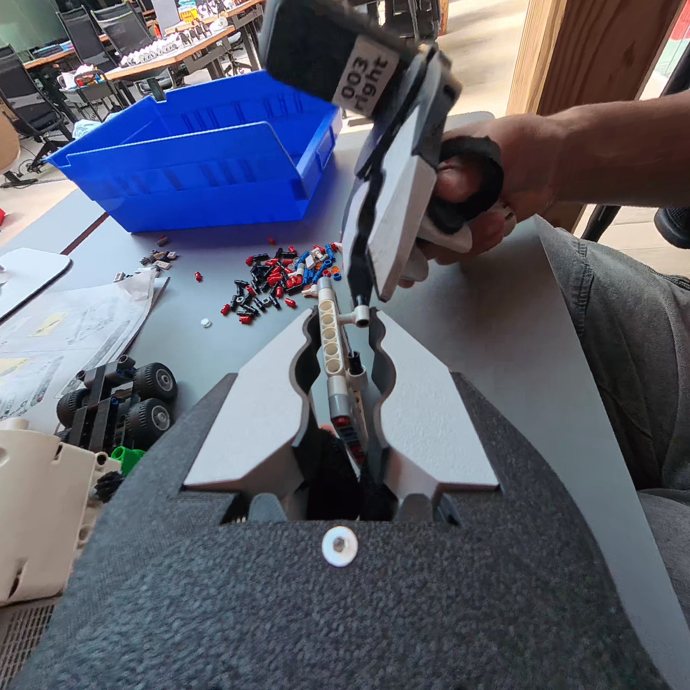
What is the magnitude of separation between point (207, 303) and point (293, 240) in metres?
0.11

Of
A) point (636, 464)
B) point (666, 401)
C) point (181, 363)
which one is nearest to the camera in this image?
point (181, 363)

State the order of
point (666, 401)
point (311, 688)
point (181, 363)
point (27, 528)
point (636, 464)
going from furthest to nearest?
point (636, 464)
point (666, 401)
point (181, 363)
point (27, 528)
point (311, 688)

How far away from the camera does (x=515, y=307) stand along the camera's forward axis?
0.705ft

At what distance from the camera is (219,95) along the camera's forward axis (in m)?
0.42

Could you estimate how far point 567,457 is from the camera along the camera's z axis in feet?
0.50

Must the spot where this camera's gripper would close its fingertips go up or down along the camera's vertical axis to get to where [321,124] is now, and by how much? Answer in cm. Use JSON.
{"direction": "up", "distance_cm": 26.4}

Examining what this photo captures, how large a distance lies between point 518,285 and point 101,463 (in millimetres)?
290

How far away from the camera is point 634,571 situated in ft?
0.41

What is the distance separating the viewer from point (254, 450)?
2.76 inches

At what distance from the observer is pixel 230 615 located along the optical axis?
0.138ft

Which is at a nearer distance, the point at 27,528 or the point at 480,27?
the point at 27,528

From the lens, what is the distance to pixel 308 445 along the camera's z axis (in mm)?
74

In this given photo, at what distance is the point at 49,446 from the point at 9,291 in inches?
15.88

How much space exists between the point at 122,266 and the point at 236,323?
0.724 feet

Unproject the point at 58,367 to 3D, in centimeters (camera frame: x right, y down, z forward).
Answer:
(-25.3, 2.0, 25.5)

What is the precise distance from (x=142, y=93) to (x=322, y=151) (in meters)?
3.93

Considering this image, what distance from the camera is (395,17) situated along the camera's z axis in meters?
2.45

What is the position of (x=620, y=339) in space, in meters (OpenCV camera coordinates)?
(0.276, -0.005, 0.290)

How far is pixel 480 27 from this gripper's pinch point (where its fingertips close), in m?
5.24

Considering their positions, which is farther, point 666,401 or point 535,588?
point 666,401

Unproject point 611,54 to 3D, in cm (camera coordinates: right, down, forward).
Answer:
(41.9, -45.7, 45.5)

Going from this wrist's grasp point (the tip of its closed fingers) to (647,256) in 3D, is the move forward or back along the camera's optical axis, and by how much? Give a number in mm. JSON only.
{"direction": "forward", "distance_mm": 944}

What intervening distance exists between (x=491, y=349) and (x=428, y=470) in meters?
0.16

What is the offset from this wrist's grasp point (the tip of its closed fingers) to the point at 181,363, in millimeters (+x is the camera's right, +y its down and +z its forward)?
(-138, 30, 92)

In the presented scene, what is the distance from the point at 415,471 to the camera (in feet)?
0.22

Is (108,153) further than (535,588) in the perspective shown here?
Yes
